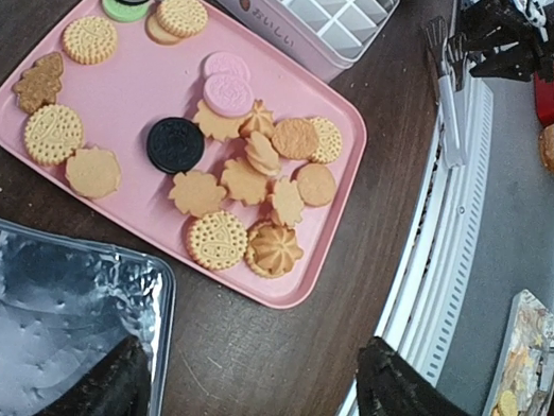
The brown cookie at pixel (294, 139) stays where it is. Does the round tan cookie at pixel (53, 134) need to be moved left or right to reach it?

Right

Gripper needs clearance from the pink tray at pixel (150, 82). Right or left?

Right

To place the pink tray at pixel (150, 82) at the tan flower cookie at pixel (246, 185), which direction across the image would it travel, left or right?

Right

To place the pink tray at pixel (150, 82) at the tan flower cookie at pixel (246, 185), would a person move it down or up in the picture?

Down

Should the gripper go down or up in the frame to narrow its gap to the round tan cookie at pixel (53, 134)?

Up

